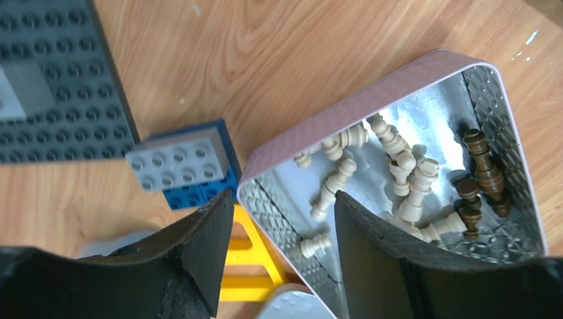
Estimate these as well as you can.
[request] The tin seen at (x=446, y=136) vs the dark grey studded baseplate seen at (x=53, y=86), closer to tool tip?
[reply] the tin
